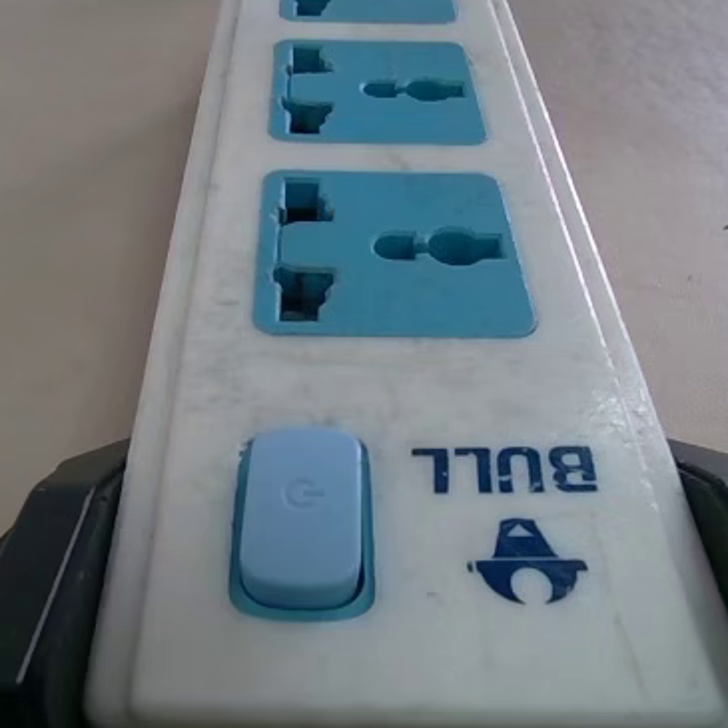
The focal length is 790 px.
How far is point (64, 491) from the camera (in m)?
0.080
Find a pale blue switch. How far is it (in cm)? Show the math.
Position in the image: (300, 521)
Opposite edges: (302, 427), (302, 619)
Size in pixels = 619 − 427 = 192 px
Actual size ≈ 1.9 cm
Distance from the camera = focal length × actual size ÷ size in pixels = 790 × 1.9 ÷ 192 = 7.8 cm
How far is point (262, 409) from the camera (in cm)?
8.4
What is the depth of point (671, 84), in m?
0.204
